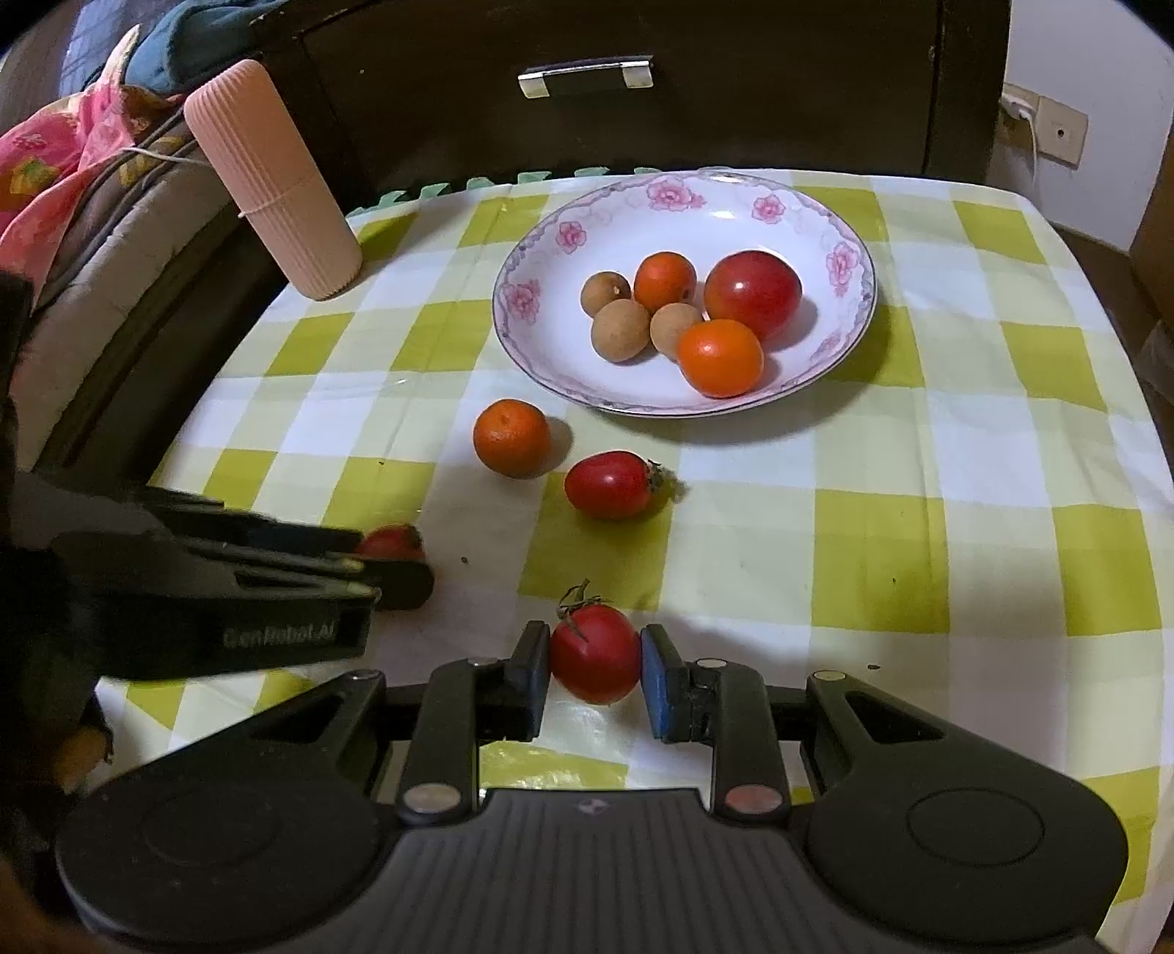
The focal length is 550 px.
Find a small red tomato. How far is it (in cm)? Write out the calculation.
Position in the image: (593, 643)
Endpoints: (560, 618), (632, 687)
Size in the image = √((632 − 560)² + (687 − 618)²) = 100 px
Real size ≈ 2.6 cm
Distance = focal length × real size / size in the image = 550 × 2.6 / 100 = 14.3 cm
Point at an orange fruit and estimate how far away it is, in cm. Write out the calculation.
Position in the image: (511, 432)
Endpoints: (474, 425), (550, 450)
Size in the image = √((550 − 474)² + (450 − 425)²) = 80 px
Real size ≈ 3.4 cm
Distance = focal length × real size / size in the image = 550 × 3.4 / 80 = 23.4 cm
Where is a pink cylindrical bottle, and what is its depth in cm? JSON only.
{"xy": [238, 117], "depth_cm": 20.4}
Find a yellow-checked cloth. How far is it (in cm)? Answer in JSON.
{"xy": [952, 521], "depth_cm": 18.4}
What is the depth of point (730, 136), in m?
0.299
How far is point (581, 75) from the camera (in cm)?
27.0
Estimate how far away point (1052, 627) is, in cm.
15.2
